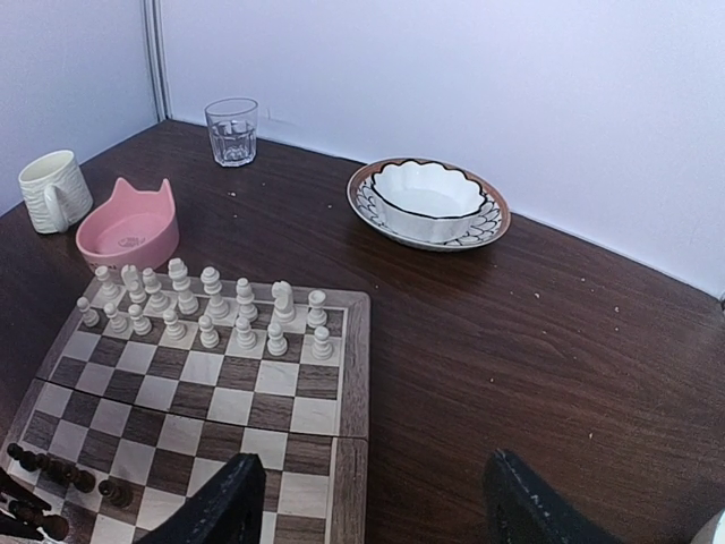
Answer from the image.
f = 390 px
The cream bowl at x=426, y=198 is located 0.443 metres from the end effector's fingertips.
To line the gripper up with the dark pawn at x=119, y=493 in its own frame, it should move 0.162 metres to the left and 0.119 metres down.
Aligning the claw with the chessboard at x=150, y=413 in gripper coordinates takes 0.162 metres to the left and 0.105 metres down.
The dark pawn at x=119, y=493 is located 0.207 metres from the end effector's fingertips.
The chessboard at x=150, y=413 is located 0.224 metres from the end effector's fingertips.
